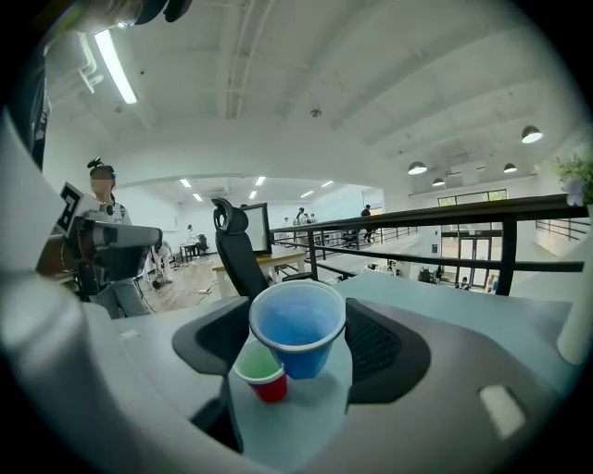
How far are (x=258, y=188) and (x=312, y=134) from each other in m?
2.854

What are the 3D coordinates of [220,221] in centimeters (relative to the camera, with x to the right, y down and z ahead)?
(-39.3, -5.4, 66.5)

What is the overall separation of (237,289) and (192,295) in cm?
257.4

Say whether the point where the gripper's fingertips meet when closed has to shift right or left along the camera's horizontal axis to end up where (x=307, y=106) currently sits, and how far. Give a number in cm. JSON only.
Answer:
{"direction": "right", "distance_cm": 22.9}

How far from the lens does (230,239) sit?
0.538 meters

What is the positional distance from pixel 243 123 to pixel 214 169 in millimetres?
1207

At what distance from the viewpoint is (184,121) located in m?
1.942

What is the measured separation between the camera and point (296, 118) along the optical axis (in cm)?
276.0

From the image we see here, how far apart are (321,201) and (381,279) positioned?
5.257 meters

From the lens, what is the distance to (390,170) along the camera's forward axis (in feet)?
15.302

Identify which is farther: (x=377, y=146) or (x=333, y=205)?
(x=333, y=205)

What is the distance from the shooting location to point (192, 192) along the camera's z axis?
5.075 meters

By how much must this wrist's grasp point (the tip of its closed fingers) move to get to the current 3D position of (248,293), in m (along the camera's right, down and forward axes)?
(-0.167, 0.171, 0.364)

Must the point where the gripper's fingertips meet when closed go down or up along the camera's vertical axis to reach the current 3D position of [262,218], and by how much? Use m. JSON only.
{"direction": "up", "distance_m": 0.171}

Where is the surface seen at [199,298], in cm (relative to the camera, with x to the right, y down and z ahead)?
(-168.5, 115.2, 201.8)

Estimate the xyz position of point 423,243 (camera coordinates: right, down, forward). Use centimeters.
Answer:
(598.0, 55.0, 527.6)

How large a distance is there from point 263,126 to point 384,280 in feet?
11.511

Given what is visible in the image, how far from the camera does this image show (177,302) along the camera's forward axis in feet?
6.069

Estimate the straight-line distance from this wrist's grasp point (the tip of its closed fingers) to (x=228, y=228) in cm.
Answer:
47.7

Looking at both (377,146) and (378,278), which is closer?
(378,278)

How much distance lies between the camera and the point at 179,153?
79.65 inches

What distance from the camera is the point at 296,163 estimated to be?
3112 millimetres

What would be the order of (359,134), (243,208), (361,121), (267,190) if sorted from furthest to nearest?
(267,190) → (359,134) → (361,121) → (243,208)

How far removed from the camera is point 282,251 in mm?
1443

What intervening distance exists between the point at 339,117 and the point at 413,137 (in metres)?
2.535

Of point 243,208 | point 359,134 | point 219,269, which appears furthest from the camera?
point 359,134
